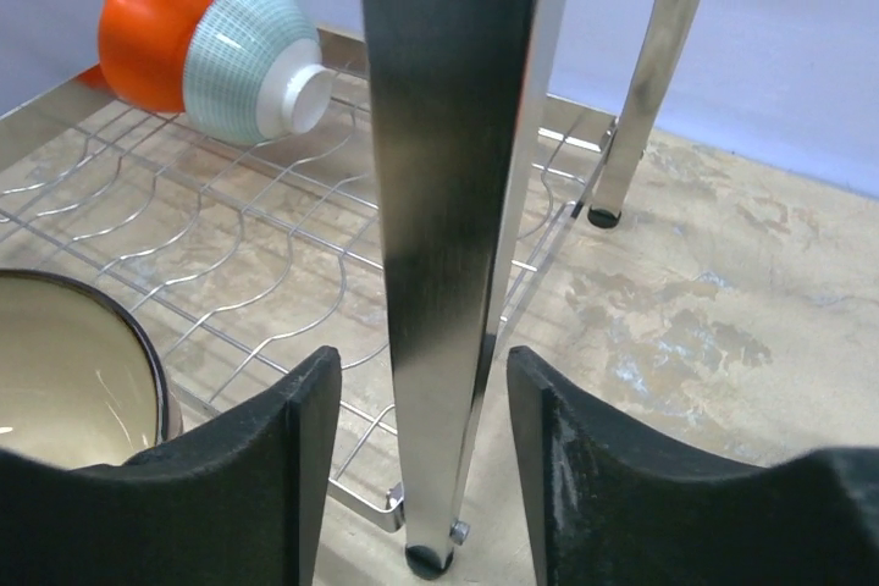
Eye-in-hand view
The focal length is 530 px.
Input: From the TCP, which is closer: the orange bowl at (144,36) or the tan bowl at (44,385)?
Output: The tan bowl
